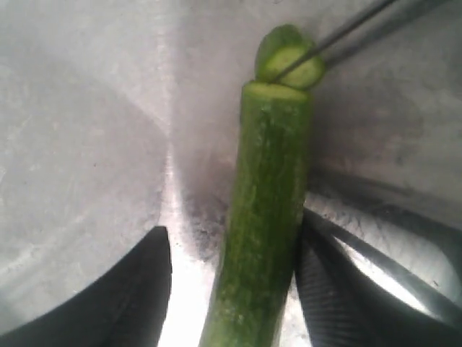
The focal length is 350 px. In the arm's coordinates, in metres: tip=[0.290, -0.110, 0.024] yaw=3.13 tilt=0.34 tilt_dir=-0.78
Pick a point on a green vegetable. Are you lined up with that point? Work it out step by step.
Green vegetable: at (254, 272)
Spot straight below the gripper: (235, 252)
Gap right in the picture ≈ 0.010 m
Gap up in the picture ≈ 0.001 m
Picture right, in the arm's axes = (cos(yaw), sin(yaw)) = (cos(3.13), sin(3.13)) = (-1.000, 0.012)
Picture up, in the arm's axes = (-sin(yaw), cos(yaw)) = (-0.012, -1.000)
Move = gap right × picture right + gap up × picture up = 0.010 × (-1.000, 0.012) + 0.001 × (-0.012, -1.000) = (-0.010, -0.001) m
Goal = tip + move = (0.290, -0.110) + (-0.010, -0.001) = (0.280, -0.111) m
Distance to move = √((-0.010)² + (-0.001)²) = 0.010 m
Lined up (within 0.02 m)? 0.010 < 0.02, so yes
